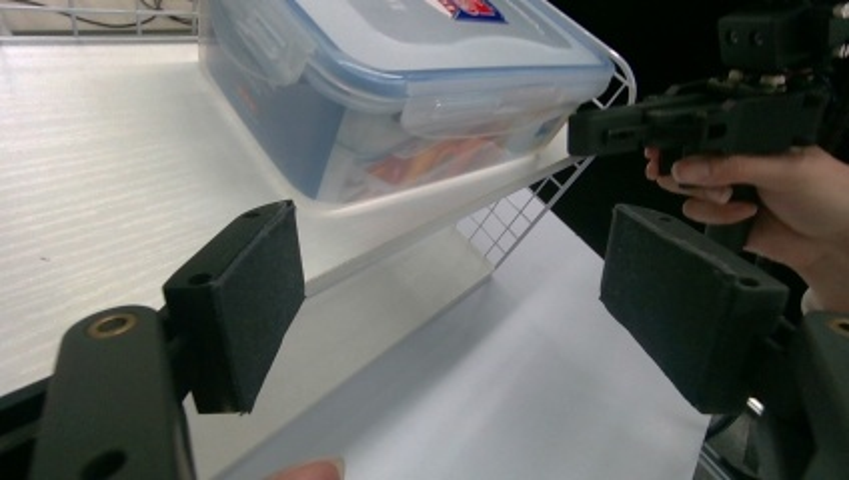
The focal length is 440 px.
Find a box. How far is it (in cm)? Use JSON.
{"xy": [393, 95], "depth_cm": 14.7}
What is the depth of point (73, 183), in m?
0.144
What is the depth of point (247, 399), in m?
0.078
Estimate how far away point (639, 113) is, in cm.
25.2
